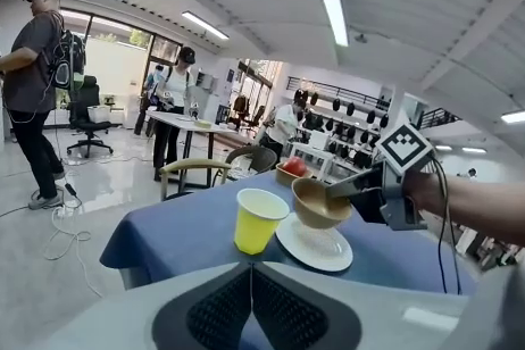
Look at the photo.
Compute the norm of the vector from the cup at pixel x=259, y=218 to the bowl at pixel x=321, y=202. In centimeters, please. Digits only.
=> 16.6
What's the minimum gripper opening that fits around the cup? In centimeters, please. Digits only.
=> 5.6
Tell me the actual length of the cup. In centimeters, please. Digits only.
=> 9.3
